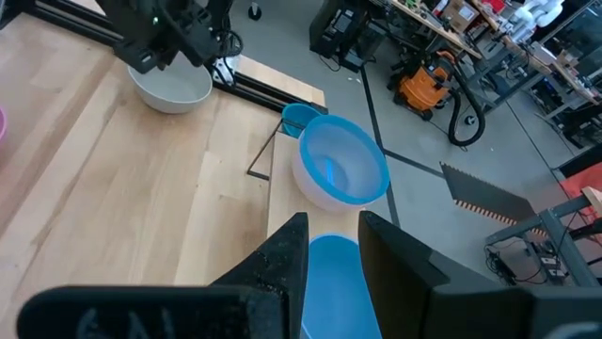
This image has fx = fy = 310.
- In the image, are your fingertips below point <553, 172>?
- Yes
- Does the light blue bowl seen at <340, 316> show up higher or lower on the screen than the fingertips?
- Lower
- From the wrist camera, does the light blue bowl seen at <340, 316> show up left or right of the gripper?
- Right
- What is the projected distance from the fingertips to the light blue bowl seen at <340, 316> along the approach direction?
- About 20.9 centimeters
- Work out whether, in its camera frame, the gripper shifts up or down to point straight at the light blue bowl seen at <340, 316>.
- Down
